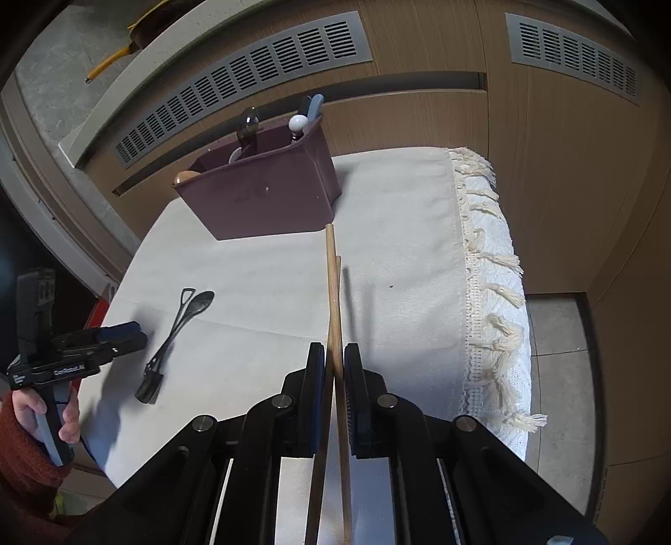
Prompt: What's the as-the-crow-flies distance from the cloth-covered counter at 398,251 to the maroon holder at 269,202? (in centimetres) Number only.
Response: 14

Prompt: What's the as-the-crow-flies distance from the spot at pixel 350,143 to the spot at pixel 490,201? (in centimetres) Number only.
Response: 23

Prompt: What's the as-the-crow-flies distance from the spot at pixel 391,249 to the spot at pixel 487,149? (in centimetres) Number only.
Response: 26

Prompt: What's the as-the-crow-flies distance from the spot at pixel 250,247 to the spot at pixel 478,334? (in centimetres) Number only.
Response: 26

